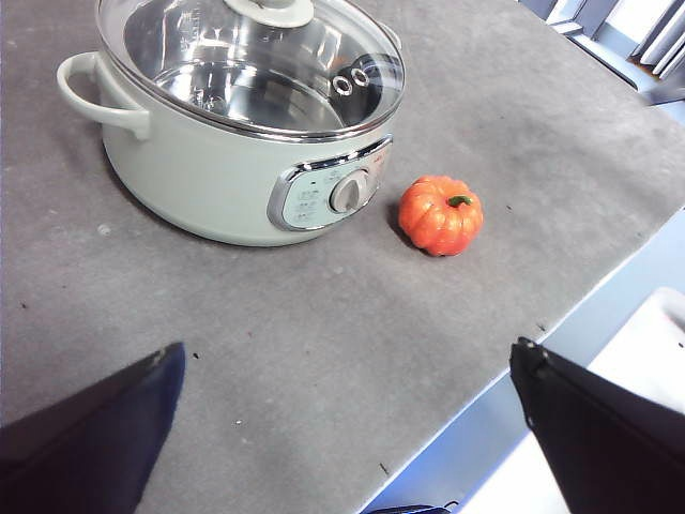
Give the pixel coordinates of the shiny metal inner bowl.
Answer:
(215, 90)

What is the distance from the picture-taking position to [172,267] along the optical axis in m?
0.404

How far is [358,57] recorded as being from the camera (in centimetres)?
45.4

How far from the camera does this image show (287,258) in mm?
442

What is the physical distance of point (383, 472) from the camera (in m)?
0.350

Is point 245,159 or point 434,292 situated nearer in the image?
point 245,159

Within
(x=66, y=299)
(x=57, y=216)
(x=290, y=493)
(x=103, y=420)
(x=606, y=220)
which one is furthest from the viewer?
(x=606, y=220)

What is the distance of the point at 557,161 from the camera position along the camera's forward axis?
66.0cm

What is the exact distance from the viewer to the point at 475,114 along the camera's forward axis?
0.676 meters

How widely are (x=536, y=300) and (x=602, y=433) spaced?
0.420m

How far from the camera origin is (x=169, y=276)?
398 millimetres

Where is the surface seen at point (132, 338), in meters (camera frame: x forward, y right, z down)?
(0.358, -0.160, 0.060)

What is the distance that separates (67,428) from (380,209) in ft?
1.454

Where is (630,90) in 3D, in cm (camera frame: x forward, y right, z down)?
(86.5, 49.7, -29.6)

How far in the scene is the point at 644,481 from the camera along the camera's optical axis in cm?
8.4

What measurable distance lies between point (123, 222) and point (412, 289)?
0.863 feet

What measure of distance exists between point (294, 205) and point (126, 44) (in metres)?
0.162
